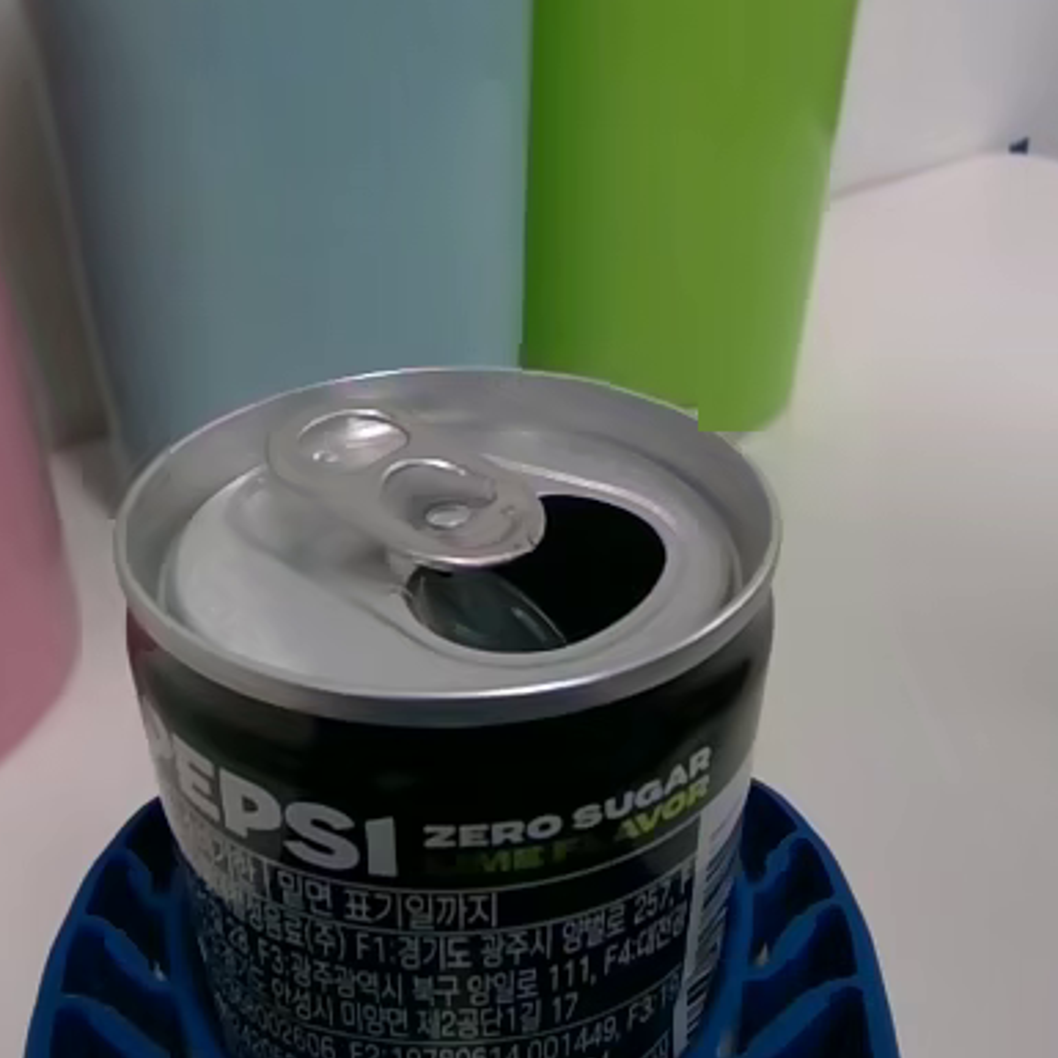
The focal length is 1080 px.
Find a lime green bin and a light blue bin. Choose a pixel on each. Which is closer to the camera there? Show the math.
Lime green bin: pixel (691, 56), depth ≈ 36.9 cm
Light blue bin: pixel (259, 122), depth ≈ 28.3 cm
Comparison: 28.3 < 36.9
Closer to the camera: light blue bin
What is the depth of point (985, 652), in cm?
33.5
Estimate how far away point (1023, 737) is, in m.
0.302
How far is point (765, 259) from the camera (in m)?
0.419
